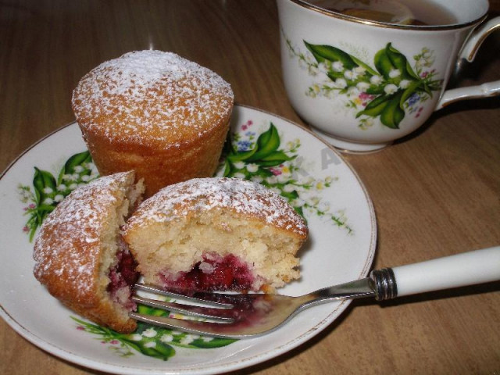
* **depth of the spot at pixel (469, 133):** 35 cm
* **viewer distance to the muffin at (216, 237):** 25 cm
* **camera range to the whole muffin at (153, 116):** 26 cm
